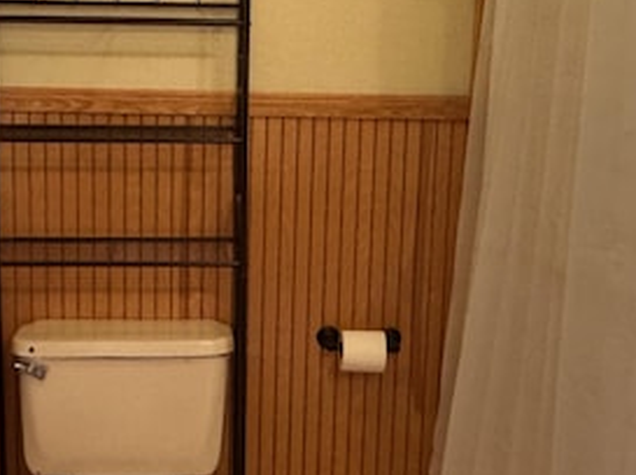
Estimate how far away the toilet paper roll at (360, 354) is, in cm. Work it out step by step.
Edge pixels: (339, 351), (388, 351)
Actual span ≈ 11.8 cm
Apparent span = 388 - 339 = 49 px
Focal length ≈ 940 px
Distance from the camera = focal length * actual span / apparent span = 940 * 11.8 / 49 = 226.4 cm
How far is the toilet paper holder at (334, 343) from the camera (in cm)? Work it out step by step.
Edge pixels: (315, 337), (401, 342)
Actual span ≈ 21.6 cm
Apparent span = sqrt((401 - 315)^2 + (342 - 337)^2) = 86 px
Distance from the camera = focal length * actual span / apparent span = 940 * 21.6 / 86 = 236.1 cm
